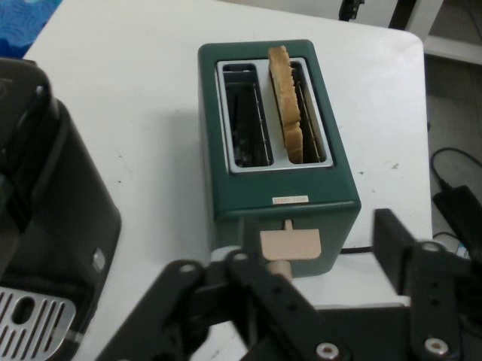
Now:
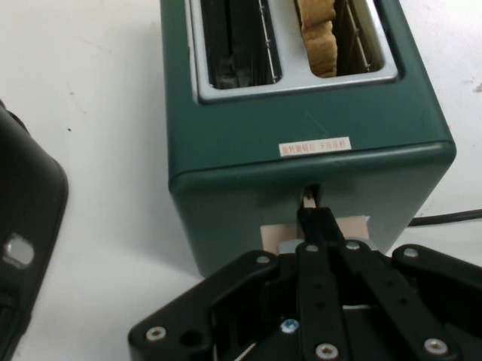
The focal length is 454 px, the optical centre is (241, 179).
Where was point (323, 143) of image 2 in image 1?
[294, 198]
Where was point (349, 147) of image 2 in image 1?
[307, 201]
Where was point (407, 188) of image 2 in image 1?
[338, 224]
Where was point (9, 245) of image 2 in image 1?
[95, 255]
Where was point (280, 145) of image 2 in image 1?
[273, 198]
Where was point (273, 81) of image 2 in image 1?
[268, 164]
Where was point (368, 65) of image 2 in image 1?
[319, 157]
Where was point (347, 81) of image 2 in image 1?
[307, 166]
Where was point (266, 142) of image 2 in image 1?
[265, 196]
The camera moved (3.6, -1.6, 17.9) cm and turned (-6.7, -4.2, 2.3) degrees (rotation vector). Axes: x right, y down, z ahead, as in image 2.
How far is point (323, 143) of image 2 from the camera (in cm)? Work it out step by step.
Match in image 1: (294, 198)
Lens distortion: small
Without the rotation = (294, 198) rotated by (6.7, 4.2, -2.3) degrees = (328, 142)
Parallax in x = 328 - 323 = 5 px, too small to triangulate
Depth by eye ≈ 19.5 cm
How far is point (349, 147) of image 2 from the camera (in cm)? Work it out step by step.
Match in image 1: (307, 201)
Lens distortion: small
Without the rotation = (307, 201) rotated by (6.7, 4.2, -2.3) degrees = (341, 144)
Parallax in x = 341 - 349 = -8 px, too small to triangulate
Depth by eye ≈ 19.3 cm
